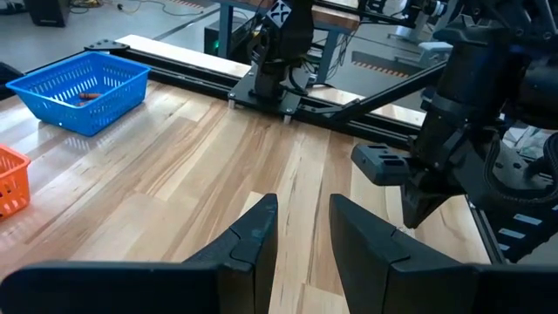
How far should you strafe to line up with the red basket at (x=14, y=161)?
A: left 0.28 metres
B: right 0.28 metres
A: left 0.28 metres
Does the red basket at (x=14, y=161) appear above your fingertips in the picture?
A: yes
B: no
A: yes
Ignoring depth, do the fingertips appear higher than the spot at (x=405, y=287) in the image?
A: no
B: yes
B: yes
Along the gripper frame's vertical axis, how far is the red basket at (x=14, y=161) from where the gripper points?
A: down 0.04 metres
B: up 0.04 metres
A: down 0.04 metres
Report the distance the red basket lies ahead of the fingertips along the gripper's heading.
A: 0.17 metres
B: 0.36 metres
A: 0.17 metres
